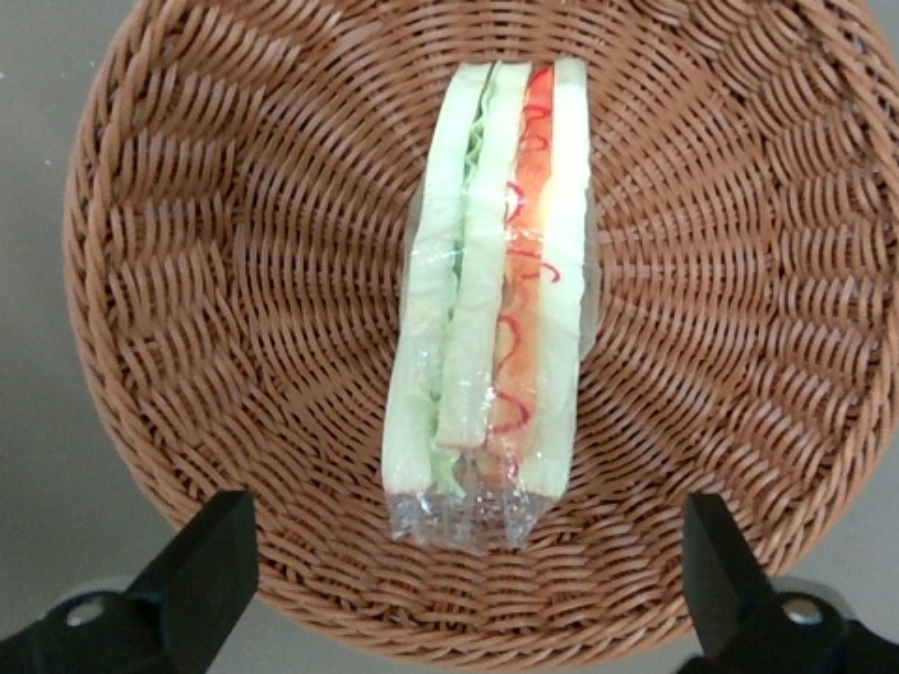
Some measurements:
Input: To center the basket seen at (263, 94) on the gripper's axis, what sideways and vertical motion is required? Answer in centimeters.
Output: You'd move 8.6cm left and 9.9cm up.
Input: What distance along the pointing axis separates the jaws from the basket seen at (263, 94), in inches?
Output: Approximately 4.9in.
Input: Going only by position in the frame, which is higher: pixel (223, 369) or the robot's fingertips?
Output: In the frame, pixel (223, 369) appears higher than the robot's fingertips.
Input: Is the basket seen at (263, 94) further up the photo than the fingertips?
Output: Yes.
